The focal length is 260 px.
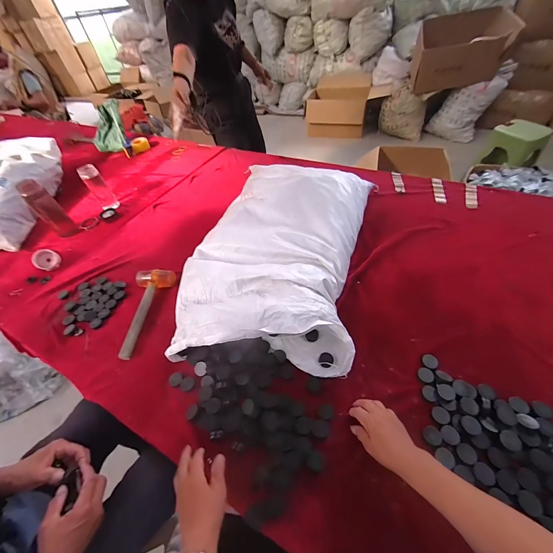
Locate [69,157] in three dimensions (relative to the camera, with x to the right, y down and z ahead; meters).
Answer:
(-1.202, -0.692, 1.492)

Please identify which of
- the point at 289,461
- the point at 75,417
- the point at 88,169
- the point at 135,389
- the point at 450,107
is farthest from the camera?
the point at 450,107

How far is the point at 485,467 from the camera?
45.8 centimetres

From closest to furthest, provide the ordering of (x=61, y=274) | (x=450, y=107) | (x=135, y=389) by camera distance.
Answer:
(x=135, y=389)
(x=61, y=274)
(x=450, y=107)

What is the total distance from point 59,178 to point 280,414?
1542mm

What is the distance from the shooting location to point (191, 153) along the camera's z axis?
143.0 cm

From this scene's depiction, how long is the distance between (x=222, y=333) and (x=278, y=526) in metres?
0.36

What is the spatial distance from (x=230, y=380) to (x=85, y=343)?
0.46 metres

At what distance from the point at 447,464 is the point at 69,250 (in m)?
1.29

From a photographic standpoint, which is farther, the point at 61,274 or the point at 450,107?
the point at 450,107

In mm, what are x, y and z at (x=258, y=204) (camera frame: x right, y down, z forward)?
(-62, -249, 895)

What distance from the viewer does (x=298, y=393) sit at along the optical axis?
57.4 cm

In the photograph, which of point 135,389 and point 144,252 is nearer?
point 135,389

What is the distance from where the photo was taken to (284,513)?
0.46m

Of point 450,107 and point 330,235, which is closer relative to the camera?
point 330,235

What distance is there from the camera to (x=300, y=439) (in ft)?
1.72

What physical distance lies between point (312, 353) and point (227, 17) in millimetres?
1428

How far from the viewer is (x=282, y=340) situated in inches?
25.47

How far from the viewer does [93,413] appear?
0.73 meters

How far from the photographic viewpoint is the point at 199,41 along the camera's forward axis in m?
1.12

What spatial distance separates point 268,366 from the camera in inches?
23.94

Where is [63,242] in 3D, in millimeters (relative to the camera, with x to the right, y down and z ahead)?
(-863, -139, 1042)

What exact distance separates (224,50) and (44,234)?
114.4cm
